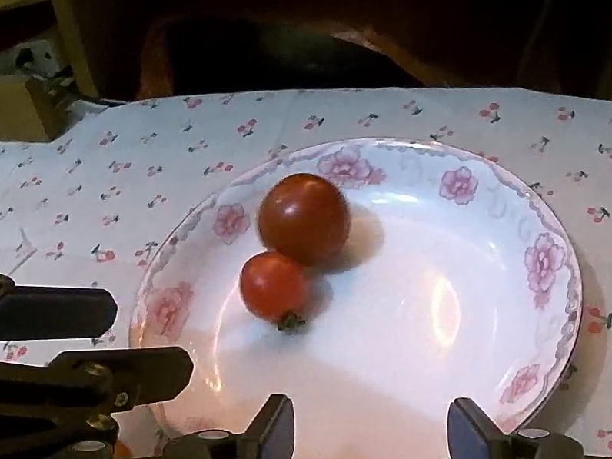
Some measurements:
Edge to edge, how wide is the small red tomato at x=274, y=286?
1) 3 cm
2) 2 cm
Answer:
1
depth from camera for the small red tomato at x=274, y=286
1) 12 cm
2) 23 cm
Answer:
2
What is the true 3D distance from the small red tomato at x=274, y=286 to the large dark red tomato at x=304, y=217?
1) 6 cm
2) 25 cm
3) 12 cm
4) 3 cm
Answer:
4
